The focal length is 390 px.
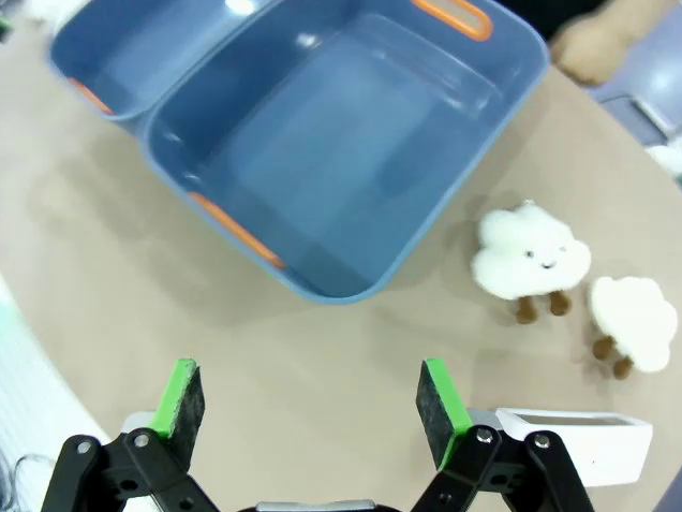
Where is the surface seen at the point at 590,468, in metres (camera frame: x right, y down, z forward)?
(0.175, 0.148, 0.203)

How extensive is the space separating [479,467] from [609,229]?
331 mm

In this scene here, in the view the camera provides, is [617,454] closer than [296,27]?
Yes

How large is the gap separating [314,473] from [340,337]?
11.6 centimetres

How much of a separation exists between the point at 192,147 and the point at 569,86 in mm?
391

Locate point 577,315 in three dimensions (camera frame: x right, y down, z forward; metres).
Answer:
(0.209, 0.051, 0.297)

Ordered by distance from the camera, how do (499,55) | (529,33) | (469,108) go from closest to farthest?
(529,33)
(499,55)
(469,108)

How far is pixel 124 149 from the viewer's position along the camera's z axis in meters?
0.347

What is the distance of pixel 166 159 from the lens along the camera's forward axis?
266mm

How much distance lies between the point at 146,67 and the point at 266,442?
0.402 meters

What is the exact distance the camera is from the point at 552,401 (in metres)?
0.282

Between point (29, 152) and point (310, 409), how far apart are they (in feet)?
1.457

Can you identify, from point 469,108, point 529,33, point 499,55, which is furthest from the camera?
point 469,108

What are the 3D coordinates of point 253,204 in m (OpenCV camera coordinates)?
(-0.075, -0.044, 0.324)

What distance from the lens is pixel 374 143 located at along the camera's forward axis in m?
0.331

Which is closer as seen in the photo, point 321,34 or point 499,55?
point 499,55

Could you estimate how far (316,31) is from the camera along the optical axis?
32.9cm

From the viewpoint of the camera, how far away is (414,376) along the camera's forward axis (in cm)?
29.4

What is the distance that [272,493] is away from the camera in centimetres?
27.9

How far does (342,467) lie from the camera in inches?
11.07

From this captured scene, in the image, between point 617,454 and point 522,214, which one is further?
point 522,214

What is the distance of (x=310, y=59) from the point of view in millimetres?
351

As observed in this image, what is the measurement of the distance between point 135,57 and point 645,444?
61.9cm
